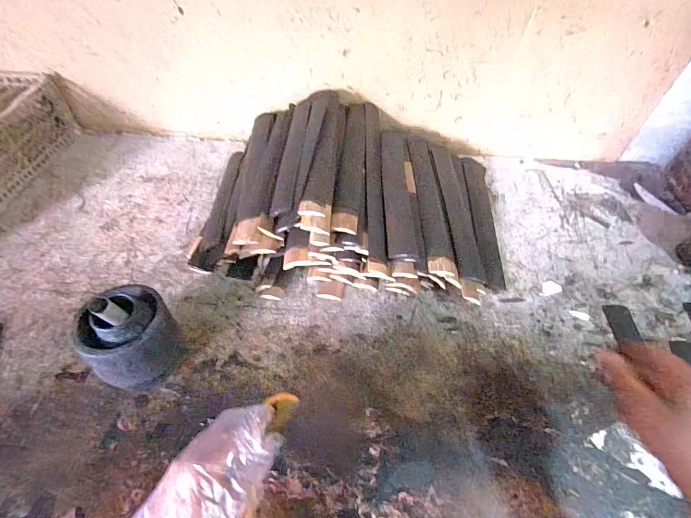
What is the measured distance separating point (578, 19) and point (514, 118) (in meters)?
0.191

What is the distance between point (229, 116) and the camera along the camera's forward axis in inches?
31.84

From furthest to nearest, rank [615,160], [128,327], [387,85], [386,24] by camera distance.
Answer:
1. [615,160]
2. [387,85]
3. [386,24]
4. [128,327]

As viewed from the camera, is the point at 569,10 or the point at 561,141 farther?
the point at 561,141

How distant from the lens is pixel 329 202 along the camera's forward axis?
0.540 meters

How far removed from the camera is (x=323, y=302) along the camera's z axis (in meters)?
0.576

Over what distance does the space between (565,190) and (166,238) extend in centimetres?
82.7

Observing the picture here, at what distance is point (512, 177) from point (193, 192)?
69.2 cm

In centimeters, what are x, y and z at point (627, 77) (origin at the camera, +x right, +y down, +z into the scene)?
(54.4, -35.1, 67.3)

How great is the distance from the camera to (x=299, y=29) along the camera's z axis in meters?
0.662

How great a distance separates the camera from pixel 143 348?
0.429 meters

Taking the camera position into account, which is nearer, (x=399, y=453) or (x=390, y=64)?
(x=399, y=453)

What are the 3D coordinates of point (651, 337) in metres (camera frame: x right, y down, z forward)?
(0.483, 0.124, 0.550)

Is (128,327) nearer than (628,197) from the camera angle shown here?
Yes

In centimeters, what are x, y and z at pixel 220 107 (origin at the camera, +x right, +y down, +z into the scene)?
(-28.4, -34.6, 79.3)

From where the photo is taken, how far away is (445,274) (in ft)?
1.771

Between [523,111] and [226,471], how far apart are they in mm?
824

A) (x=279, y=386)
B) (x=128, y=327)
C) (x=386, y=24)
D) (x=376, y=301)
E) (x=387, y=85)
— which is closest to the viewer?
(x=128, y=327)

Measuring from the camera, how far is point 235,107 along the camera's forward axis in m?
0.795

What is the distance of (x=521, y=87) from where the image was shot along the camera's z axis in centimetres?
70.9

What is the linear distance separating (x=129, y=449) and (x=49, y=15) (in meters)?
0.814

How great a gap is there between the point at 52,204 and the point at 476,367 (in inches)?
33.13

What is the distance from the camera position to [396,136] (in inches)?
28.79
